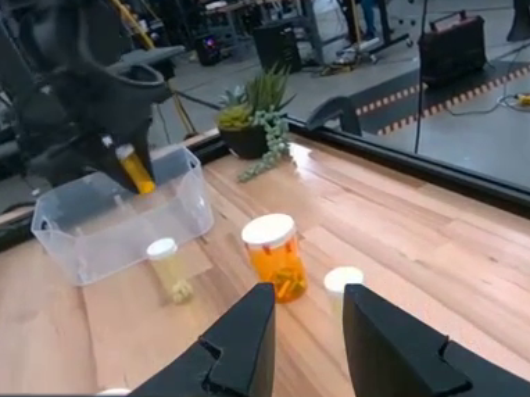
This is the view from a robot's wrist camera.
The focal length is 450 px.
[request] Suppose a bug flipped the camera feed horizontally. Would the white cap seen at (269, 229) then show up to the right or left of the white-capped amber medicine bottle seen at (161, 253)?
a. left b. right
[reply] a. left
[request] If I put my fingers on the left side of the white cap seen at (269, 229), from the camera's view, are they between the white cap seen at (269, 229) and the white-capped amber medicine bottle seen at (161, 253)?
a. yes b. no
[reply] a. yes
